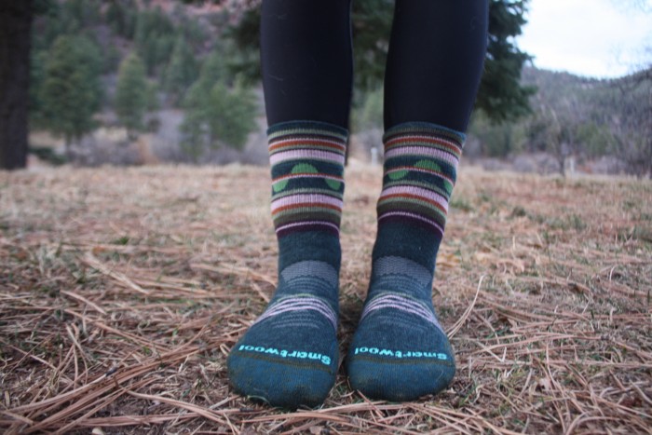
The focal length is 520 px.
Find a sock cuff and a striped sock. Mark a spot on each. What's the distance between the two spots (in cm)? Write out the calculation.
Sock cuff: pixel (306, 176), depth: about 52.7 cm
Striped sock: pixel (303, 272), depth: about 51.5 cm
Offset across the image: about 9.6 cm
Depth offset = 52.7 - 51.5 = 1.2 cm
Distance = sqrt(offset across the image^2 + depth offset^2) = sqrt(9.6^2 + 1.2^2) = 9.7 cm
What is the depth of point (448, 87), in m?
0.507
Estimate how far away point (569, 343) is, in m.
0.460
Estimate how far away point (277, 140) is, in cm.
54.0
